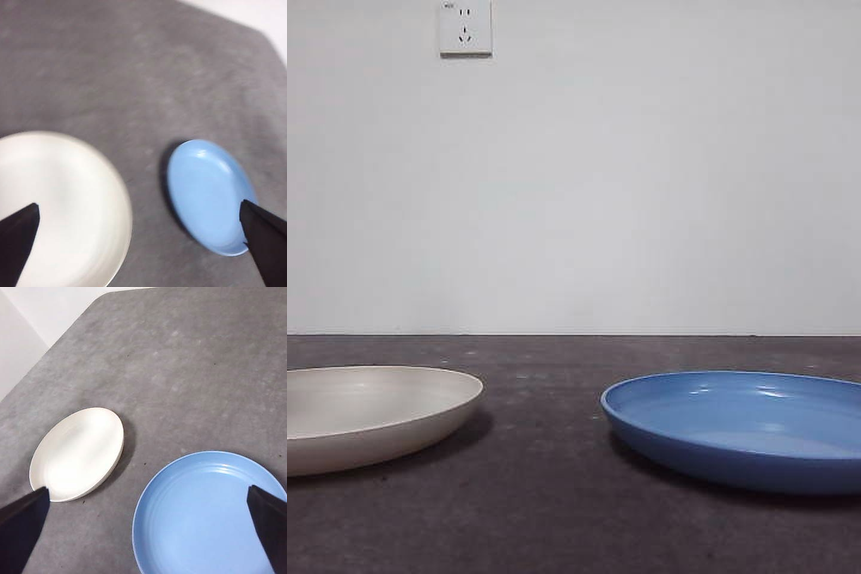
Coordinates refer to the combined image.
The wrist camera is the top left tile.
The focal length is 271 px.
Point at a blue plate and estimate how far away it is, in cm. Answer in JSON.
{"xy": [208, 194], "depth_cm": 47.6}
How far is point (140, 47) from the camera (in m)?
0.582
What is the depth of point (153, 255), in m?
0.373
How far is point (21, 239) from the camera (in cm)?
10.6
